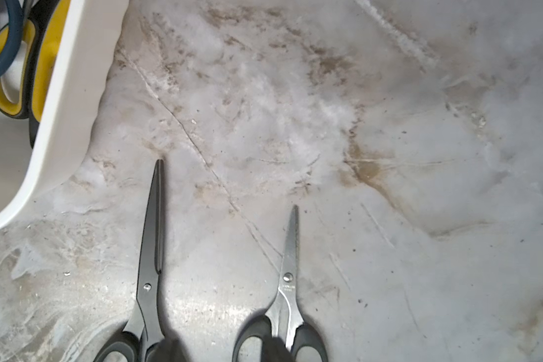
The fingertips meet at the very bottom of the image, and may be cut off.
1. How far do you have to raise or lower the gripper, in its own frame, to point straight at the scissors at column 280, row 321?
Down: 0.085m.
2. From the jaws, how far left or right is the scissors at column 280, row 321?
Right: 0.035m.
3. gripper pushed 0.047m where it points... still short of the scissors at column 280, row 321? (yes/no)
Yes.
